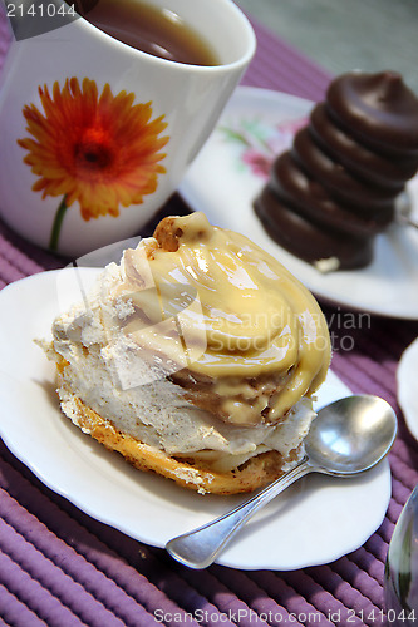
the spoon handle depth: 0.35 m
Euclidean the dessert on plate @ (193, 358)–the pastry crust @ (177, 467): 0.04 m
the dessert on plate @ (193, 358) distance from lens: 0.34 m
the pastry crust depth from viewpoint: 0.36 m
nearer item, the caramel glaze topping @ (226, 319) vs the surface at (333, 171): the caramel glaze topping @ (226, 319)
the surface at (255, 364) distance to camera: 0.35 m
Euclidean the spoon handle @ (229, 523)–the caramel glaze topping @ (226, 319): 0.06 m
